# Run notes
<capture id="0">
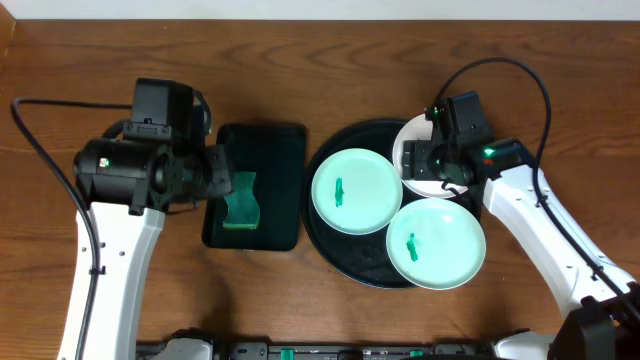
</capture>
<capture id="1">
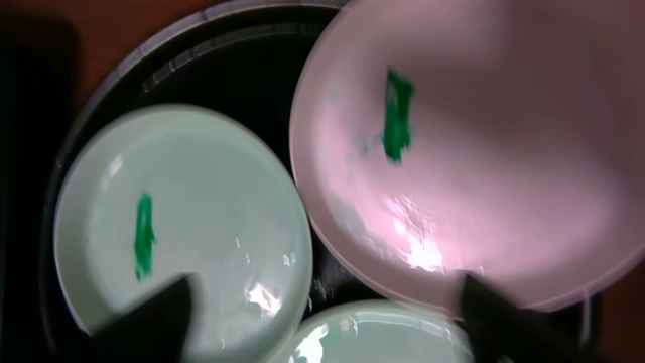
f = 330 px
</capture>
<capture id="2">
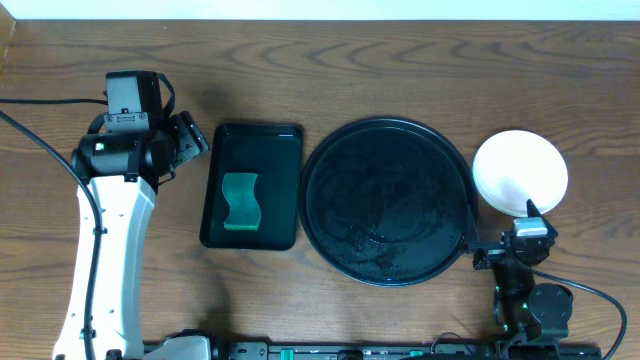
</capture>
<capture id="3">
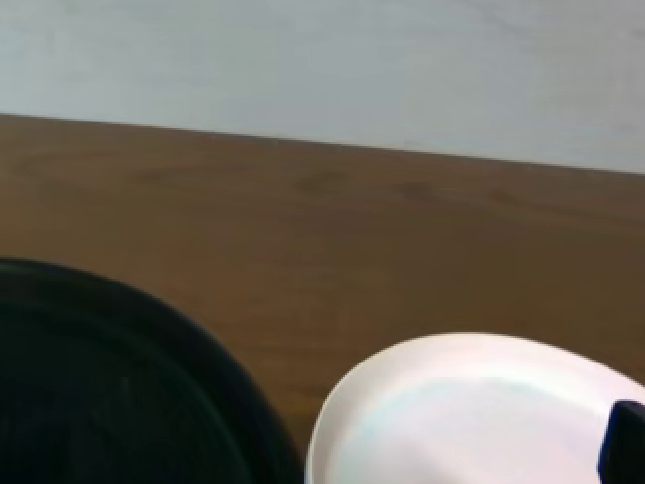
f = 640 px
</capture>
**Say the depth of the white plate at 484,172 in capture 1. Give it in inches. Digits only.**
7.0

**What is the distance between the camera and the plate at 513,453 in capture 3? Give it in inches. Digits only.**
12.4

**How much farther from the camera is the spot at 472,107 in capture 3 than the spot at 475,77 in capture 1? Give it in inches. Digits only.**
16.5

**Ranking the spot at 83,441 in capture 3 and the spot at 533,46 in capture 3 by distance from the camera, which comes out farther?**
spot at 533,46 in capture 3

